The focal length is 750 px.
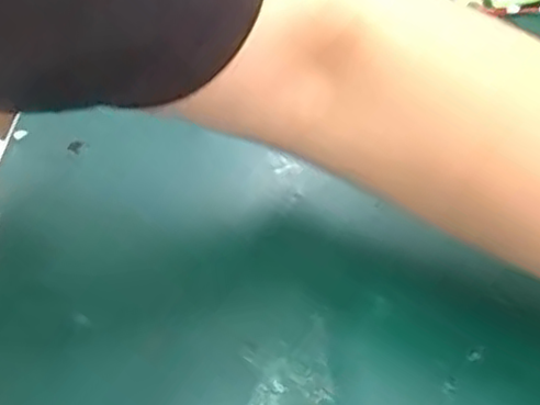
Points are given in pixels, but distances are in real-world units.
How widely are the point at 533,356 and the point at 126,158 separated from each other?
0.705 ft

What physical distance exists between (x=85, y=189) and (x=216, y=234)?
0.233ft

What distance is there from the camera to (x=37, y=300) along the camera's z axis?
12.82 inches

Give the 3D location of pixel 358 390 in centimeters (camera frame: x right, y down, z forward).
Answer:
(3.6, 7.8, 31.2)

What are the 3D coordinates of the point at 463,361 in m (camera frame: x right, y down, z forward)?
(0.082, 0.069, 0.328)

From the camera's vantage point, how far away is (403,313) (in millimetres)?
343

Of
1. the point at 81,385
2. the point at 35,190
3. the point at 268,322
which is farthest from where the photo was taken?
the point at 35,190

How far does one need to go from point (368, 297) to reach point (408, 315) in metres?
0.019

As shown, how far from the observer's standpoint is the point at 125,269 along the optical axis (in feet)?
1.141

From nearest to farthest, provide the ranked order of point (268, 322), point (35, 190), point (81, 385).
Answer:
point (81, 385)
point (268, 322)
point (35, 190)

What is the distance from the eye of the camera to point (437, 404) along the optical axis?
315 mm

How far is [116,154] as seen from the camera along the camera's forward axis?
39.0 centimetres

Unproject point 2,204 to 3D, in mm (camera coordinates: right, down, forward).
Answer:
(-130, 1, 357)

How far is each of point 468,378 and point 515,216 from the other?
74 millimetres

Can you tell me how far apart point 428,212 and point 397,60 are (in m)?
0.063

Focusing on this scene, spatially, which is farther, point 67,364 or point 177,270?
point 177,270

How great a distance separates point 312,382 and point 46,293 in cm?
12.4

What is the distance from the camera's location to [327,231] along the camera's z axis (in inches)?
14.87

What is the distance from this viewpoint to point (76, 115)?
1.294 ft

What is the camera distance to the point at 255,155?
393 mm

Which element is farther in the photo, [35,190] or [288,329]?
[35,190]

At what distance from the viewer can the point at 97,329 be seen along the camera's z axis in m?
0.319
